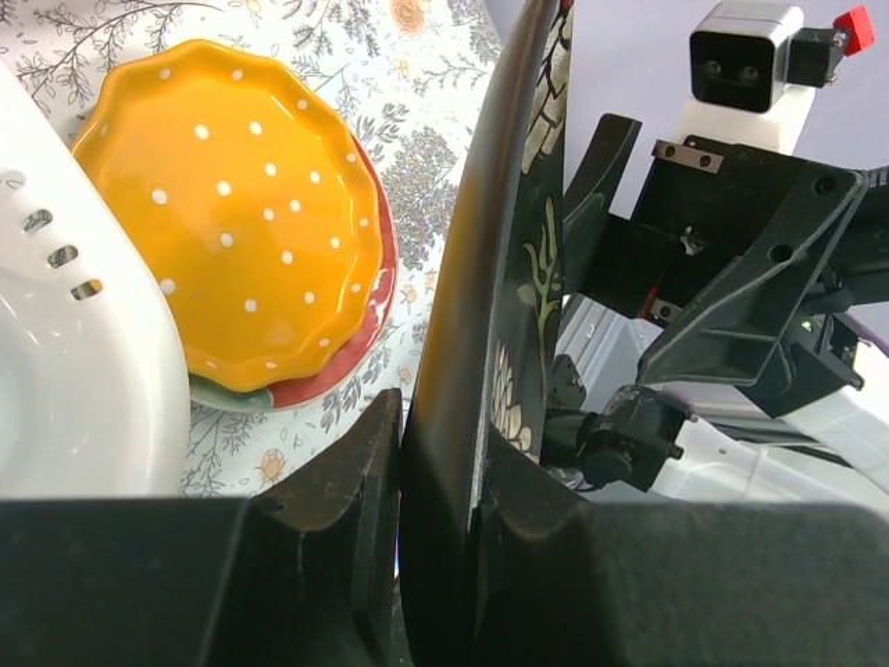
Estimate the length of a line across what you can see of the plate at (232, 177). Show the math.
Real span ≈ 19.2 cm
Opposite edges: (164, 53), (328, 361)
Span in the image = sqrt((328 - 164)^2 + (361 - 53)^2) = 349 px
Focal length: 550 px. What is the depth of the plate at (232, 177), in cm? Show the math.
Depth = focal length * real span / span in the image = 550 * 19.2 / 349 = 30.3 cm
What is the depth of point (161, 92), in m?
0.284
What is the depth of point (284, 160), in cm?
34.4
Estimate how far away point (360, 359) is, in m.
0.385
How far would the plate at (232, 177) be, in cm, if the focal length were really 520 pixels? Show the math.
Depth = focal length * real span / span in the image = 520 * 19.2 / 349 = 28.6 cm
